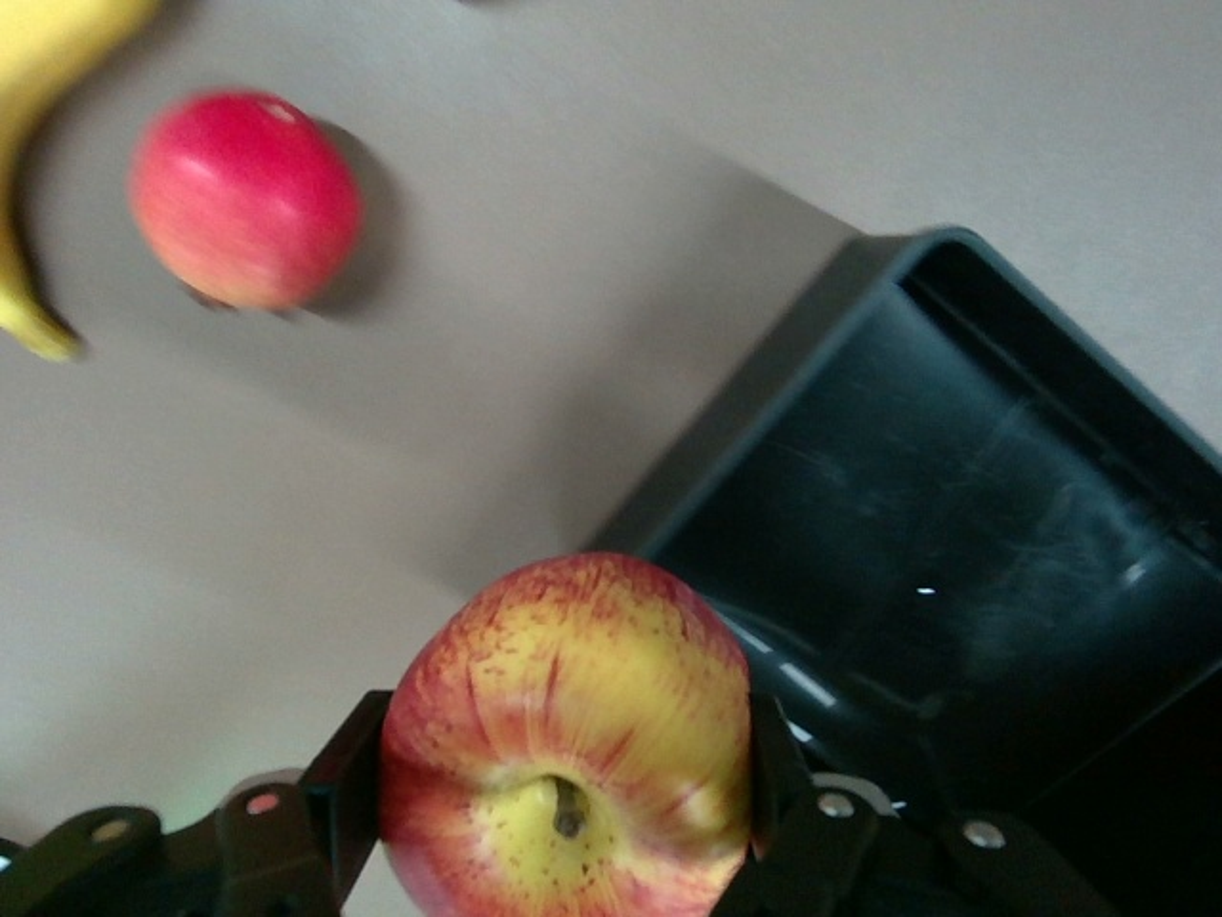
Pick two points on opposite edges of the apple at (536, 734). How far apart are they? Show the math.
True size: about 6.6 cm
Endpoints: (382, 734), (749, 734)
Size in pixels = 749 - 382 = 367 px
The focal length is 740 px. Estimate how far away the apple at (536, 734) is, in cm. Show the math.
Distance = focal length * true size / size in pixels = 740 * 6.6 / 367 = 13.3 cm
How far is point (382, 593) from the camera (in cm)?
39.7
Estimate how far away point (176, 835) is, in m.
0.111
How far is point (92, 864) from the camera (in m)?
0.096
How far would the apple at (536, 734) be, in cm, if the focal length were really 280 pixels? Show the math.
Distance = focal length * true size / size in pixels = 280 * 6.6 / 367 = 5.0 cm
